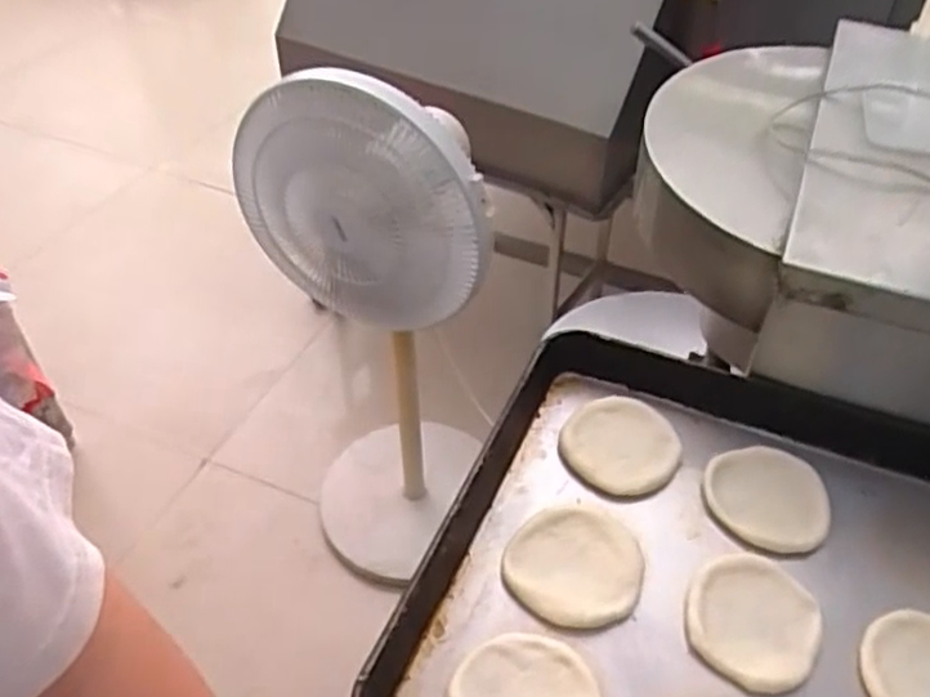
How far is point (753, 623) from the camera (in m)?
0.605
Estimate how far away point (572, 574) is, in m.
0.630
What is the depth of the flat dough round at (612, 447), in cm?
72.4
